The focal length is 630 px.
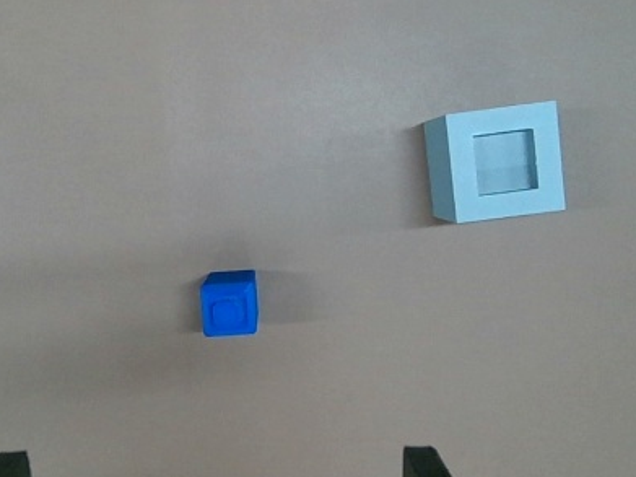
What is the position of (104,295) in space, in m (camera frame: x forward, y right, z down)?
(0.598, -0.209, 0.056)

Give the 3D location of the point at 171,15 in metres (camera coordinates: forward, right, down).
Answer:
(0.575, -0.138, -0.210)

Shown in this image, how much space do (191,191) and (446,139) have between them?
23.9 cm

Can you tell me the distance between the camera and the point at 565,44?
604mm

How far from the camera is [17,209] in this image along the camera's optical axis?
1.914 ft

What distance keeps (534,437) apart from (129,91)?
0.519 metres

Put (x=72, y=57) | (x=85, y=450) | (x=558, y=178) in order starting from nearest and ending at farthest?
(x=558, y=178), (x=72, y=57), (x=85, y=450)

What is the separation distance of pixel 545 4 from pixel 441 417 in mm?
407

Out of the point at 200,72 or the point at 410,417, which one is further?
the point at 410,417

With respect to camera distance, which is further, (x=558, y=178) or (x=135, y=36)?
(x=135, y=36)

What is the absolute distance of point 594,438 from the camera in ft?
2.113

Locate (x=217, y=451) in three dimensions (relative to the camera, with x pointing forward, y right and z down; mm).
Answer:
(621, -101, 213)

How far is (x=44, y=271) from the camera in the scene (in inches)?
23.28

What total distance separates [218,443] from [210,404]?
4.1 centimetres

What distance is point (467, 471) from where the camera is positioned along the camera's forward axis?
0.639 metres

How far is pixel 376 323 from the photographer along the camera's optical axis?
0.618 m

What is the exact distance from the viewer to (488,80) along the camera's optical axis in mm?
602

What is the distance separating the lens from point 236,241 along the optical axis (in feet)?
1.973

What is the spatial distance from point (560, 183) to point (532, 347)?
0.180 meters

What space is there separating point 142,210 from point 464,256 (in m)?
0.313

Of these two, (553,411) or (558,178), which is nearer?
(558,178)

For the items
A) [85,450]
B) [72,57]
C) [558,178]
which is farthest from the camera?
[85,450]

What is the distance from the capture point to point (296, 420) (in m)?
0.623
